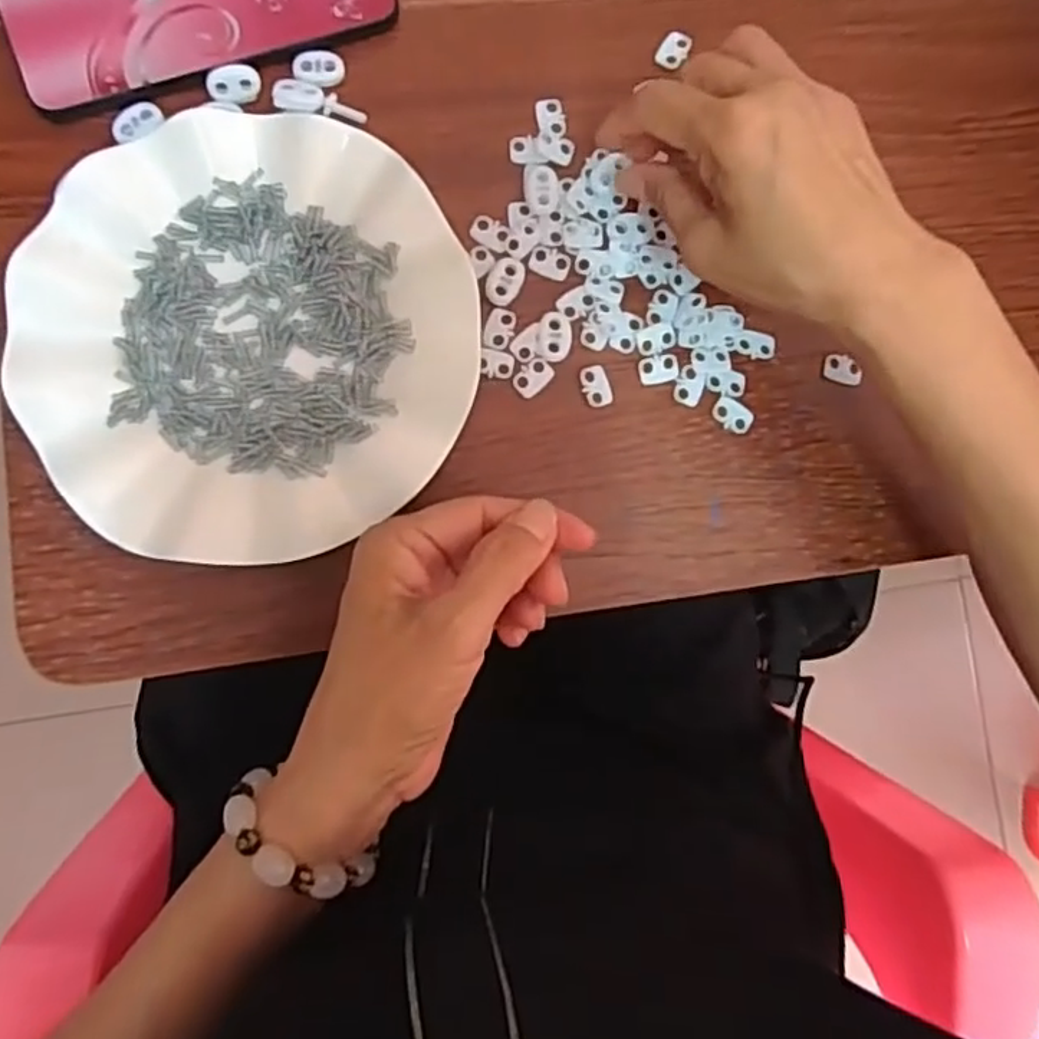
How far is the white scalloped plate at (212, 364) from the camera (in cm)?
34.8
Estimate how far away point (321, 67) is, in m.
0.373
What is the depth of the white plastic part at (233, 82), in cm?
36.5
